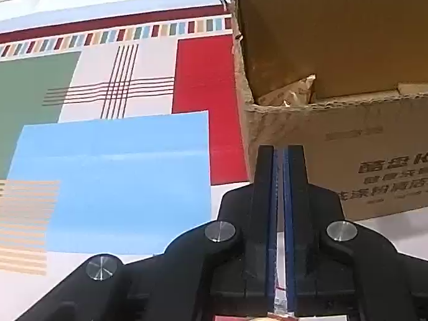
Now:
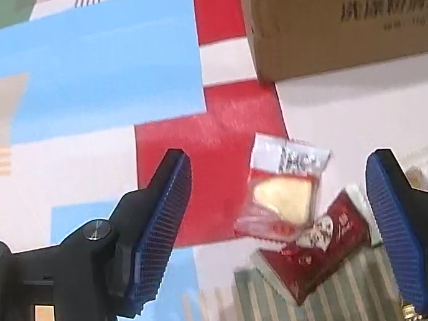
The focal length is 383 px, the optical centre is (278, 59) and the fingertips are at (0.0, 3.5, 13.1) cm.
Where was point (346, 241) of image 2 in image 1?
out of view
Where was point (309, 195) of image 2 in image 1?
out of view
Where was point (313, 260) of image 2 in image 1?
out of view
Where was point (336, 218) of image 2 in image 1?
out of view
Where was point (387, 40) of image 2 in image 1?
[370, 208]
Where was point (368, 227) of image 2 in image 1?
out of view
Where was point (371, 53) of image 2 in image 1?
[355, 216]
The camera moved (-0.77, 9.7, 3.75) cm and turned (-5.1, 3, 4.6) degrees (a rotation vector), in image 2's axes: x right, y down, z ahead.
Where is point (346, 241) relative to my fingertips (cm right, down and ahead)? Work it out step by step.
Same point in image 1: out of view, so can't triangulate
Depth ~ 17.1 cm
Right of the camera ~ 3.3 cm
Down from the camera ~ 8.9 cm
Offset = (right, down, depth) - fingertips = (3.3, 8.9, 17.1) - (0.0, 3.5, 13.1) = (3.3, 5.4, 4.0) cm
Would closing now pinch that exact spot? no
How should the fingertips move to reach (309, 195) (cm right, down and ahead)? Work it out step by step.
Same point in image 1: out of view, so can't triangulate
Depth ~ 19.7 cm
Right of the camera ~ 1.7 cm
Down from the camera ~ 7.4 cm
Offset = (right, down, depth) - fingertips = (1.7, 7.4, 19.7) - (0.0, 3.5, 13.1) = (1.7, 3.9, 6.6) cm
Would closing now pinch that exact spot? no
